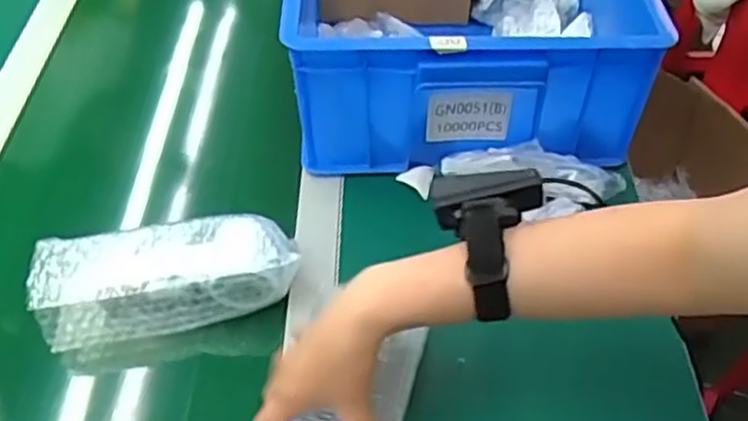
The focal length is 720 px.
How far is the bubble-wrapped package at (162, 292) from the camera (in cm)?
59.7
